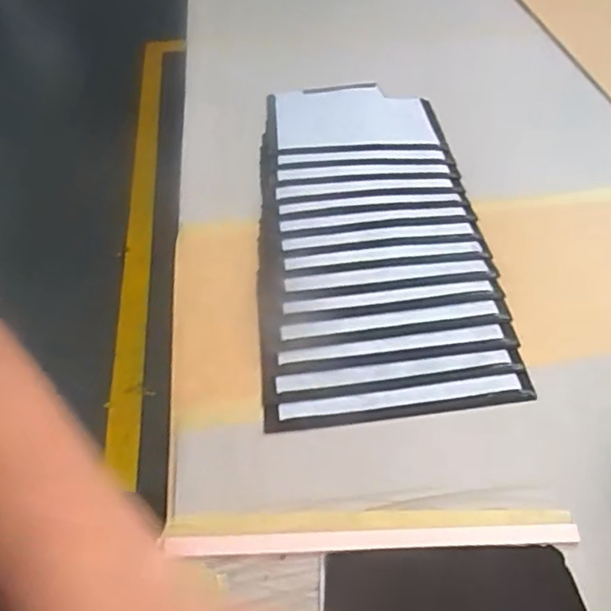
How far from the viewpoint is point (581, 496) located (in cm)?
34.4

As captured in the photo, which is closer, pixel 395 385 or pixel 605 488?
pixel 605 488

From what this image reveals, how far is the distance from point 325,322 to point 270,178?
0.592 ft

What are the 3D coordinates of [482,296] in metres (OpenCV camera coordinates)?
(0.129, -0.006, 0.441)

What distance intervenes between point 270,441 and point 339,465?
43mm

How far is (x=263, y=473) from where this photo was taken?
0.363 meters

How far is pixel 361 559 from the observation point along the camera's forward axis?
0.327 meters

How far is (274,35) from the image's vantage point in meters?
1.067

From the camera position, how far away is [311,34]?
1.045 metres

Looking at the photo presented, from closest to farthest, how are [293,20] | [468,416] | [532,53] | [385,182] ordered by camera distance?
[468,416], [385,182], [532,53], [293,20]

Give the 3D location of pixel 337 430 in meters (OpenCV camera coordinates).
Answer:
(0.020, 0.076, 0.382)

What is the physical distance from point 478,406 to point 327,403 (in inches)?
3.78

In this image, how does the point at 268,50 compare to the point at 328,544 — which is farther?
the point at 268,50

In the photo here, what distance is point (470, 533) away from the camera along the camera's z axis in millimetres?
331

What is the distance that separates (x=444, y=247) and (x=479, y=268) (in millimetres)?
35

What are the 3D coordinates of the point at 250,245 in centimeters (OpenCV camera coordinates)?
(-4.3, -4.8, 49.7)

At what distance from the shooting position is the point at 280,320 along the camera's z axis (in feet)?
1.445

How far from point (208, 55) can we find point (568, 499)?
1.043 meters

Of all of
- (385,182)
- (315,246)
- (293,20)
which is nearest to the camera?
(315,246)

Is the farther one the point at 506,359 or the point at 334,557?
the point at 506,359

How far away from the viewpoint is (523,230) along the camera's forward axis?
520 mm

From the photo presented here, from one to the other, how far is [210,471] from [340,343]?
11.7 centimetres

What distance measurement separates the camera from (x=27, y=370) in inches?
11.91
